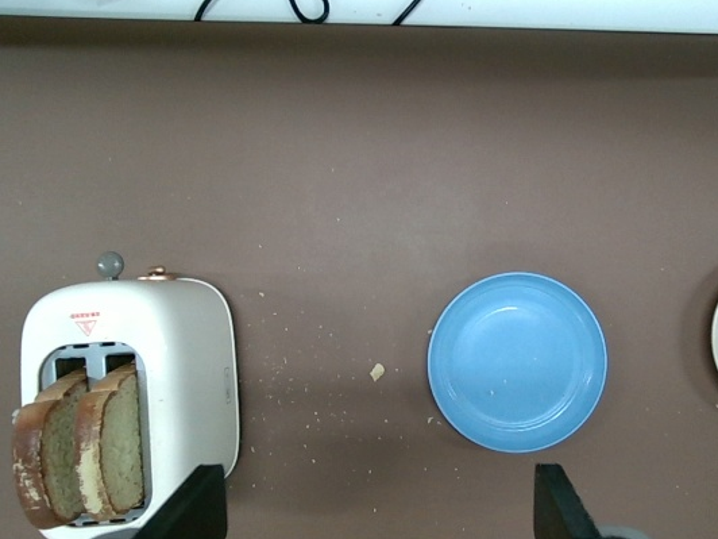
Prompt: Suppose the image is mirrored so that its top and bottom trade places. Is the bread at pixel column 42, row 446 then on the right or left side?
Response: Left.

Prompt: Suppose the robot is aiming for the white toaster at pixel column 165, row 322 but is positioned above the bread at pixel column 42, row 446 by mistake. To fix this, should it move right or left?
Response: Right.

